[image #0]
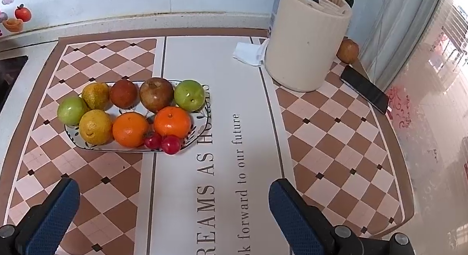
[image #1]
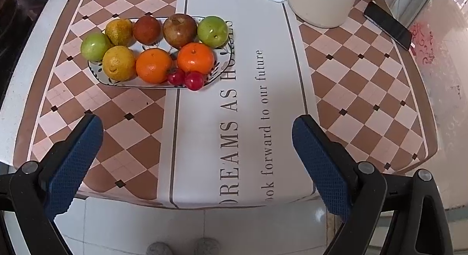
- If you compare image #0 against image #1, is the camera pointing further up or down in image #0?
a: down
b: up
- b
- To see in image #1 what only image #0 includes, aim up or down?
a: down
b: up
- b
